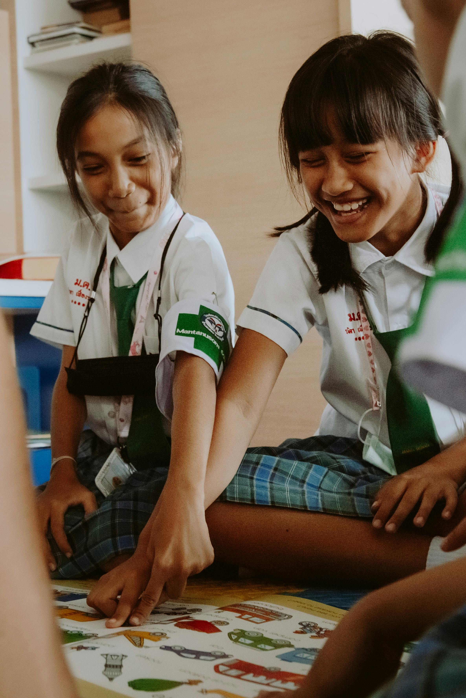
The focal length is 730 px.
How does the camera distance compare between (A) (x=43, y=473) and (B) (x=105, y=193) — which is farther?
(A) (x=43, y=473)

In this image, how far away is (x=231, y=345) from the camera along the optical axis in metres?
1.00

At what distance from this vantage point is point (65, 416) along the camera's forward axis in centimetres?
109

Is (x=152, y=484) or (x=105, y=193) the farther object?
(x=105, y=193)

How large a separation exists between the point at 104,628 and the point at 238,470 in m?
0.27

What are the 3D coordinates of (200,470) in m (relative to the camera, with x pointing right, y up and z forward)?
(-0.03, -0.13, 0.76)

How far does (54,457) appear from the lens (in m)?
1.07

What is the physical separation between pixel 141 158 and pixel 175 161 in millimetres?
105

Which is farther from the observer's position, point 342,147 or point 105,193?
point 105,193

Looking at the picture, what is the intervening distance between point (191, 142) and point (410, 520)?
48.2 inches

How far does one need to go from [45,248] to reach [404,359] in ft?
6.73

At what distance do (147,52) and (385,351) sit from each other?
124cm

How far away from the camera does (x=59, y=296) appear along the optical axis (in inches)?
47.0

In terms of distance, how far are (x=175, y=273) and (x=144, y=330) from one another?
9 cm

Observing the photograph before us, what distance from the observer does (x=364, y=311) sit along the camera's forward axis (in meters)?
0.95

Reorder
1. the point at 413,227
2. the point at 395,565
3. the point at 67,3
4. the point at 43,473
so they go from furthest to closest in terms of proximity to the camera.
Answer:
the point at 67,3, the point at 43,473, the point at 413,227, the point at 395,565

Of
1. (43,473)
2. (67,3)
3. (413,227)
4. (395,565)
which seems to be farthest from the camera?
(67,3)

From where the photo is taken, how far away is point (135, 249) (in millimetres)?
1081

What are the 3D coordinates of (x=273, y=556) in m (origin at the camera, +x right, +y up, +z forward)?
(0.05, -0.23, 0.83)

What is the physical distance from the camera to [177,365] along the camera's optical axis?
2.90 feet

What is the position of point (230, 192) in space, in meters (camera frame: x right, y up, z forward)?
(-0.01, 0.37, 1.71)

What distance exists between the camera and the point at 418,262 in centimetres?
95

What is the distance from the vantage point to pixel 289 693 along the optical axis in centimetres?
39
